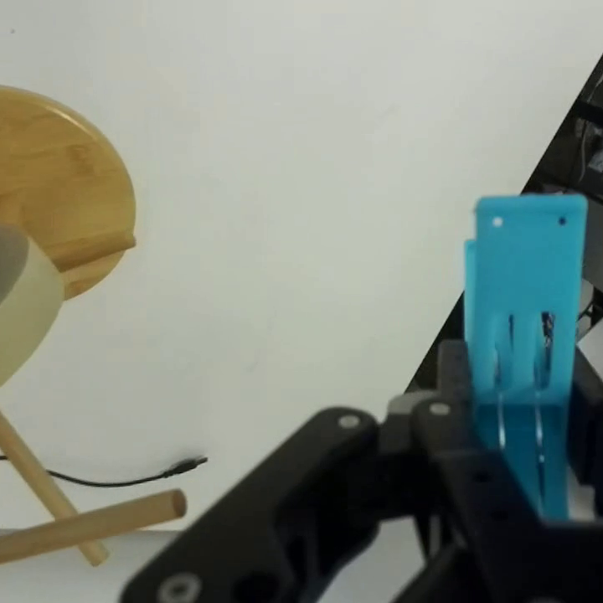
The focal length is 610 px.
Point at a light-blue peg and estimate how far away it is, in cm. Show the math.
Location: (529, 290)
Edges: (468, 351), (573, 357)
Size in the image = sqrt((573 - 468)**2 + (357 - 351)**2) = 105 px
True size ~ 2.4 cm
Distance from the camera = focal length * true size / size in the image = 610 * 2.4 / 105 = 13.9 cm
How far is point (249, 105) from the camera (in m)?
0.458
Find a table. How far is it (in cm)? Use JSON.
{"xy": [270, 208], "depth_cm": 50.7}
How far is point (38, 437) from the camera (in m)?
0.532
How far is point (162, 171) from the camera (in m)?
0.457
